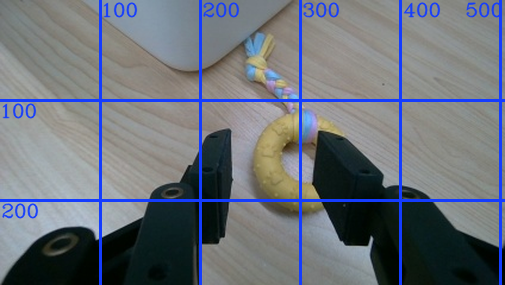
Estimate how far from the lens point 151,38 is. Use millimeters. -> approx. 193 millimetres
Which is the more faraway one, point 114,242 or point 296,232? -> point 296,232
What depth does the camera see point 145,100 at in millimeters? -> approx. 201 millimetres
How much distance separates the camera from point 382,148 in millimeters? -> approx. 202 millimetres
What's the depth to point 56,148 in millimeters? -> approx. 181 millimetres
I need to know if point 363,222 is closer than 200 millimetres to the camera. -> yes
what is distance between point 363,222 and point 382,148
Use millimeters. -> approx. 142 millimetres
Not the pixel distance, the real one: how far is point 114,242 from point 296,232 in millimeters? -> approx. 129 millimetres
